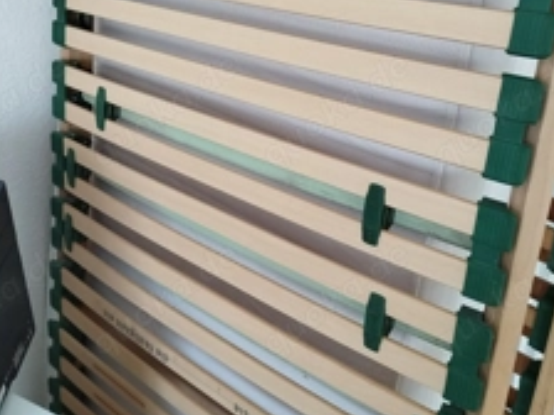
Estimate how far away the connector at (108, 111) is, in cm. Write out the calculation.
Opposite edges: (102, 86), (102, 131)
True size ~ 7.9 cm
Size in the image = 131 - 86 = 45 px
Focal length ~ 690 px
Distance from the camera = focal length * true size / size in the image = 690 * 7.9 / 45 = 121.1 cm
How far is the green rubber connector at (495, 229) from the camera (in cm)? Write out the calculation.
Opposite edges: (500, 203), (490, 248)
True size ~ 5.2 cm
Size in the image = sqrt((500 - 490)**2 + (248 - 203)**2) = 46 px
Distance from the camera = focal length * true size / size in the image = 690 * 5.2 / 46 = 78.0 cm
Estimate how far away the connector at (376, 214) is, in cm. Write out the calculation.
Opposite edges: (379, 184), (371, 246)
True size ~ 7.8 cm
Size in the image = sqrt((379 - 371)**2 + (246 - 184)**2) = 63 px
Distance from the camera = focal length * true size / size in the image = 690 * 7.8 / 63 = 85.4 cm
